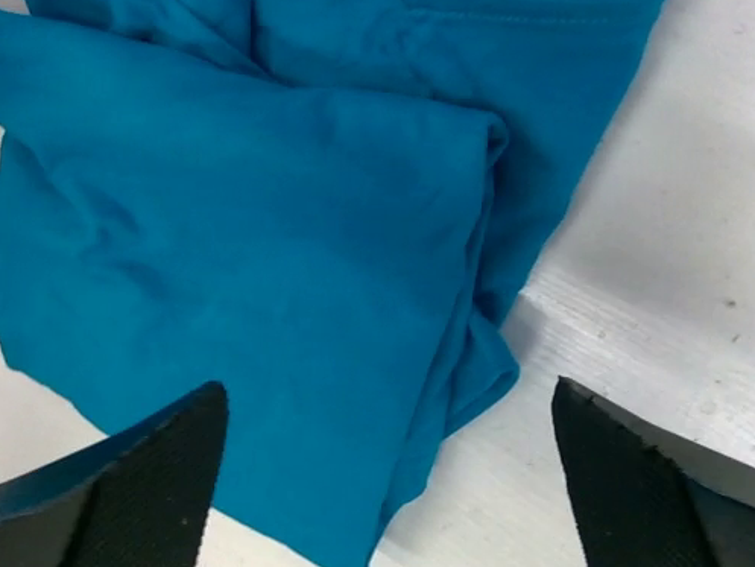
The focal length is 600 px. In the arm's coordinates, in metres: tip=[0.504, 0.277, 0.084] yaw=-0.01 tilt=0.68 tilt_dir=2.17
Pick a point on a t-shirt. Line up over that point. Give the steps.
T-shirt: at (287, 175)
Going straight down, the gripper lands at: (454, 316)
Offset right in the image ≈ -0.050 m
Offset up in the image ≈ 0.042 m
Image right, in the arm's axes = (cos(yaw), sin(yaw)) = (cos(-0.01), sin(-0.01)) = (1.000, -0.010)
Image up, in the arm's axes = (-sin(yaw), cos(yaw)) = (0.010, 1.000)
Move = offset right * image right + offset up * image up = -0.050 * (1.000, -0.010) + 0.042 * (0.010, 1.000) = (-0.050, 0.043) m
New position = tip + move = (0.504, 0.277) + (-0.050, 0.043) = (0.454, 0.320) m
Distance to move = sqrt((-0.050)^2 + 0.043^2) = 0.066 m
Already lined up (within 0.02 m)? 0.066 >= 0.02, so no
